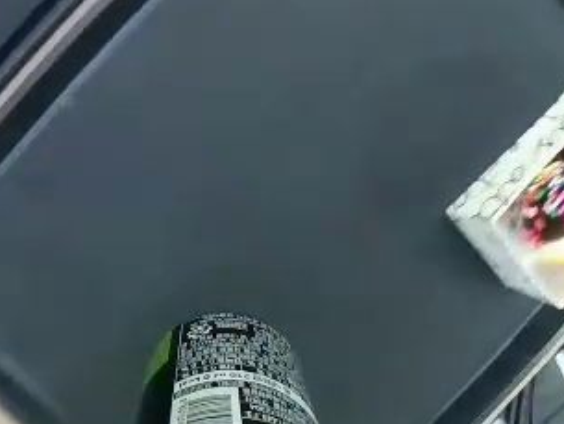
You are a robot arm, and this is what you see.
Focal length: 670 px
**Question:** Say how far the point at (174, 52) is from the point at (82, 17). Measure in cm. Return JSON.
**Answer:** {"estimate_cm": 4.5}

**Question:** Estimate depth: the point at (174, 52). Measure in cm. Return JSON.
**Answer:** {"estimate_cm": 29.3}

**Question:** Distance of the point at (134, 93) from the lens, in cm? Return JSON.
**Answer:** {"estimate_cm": 29.2}

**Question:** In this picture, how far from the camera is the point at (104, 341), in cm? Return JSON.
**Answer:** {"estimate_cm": 29.7}

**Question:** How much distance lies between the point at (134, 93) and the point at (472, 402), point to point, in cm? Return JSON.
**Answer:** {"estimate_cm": 22.2}

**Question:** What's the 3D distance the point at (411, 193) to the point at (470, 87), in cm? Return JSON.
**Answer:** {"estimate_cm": 5.9}

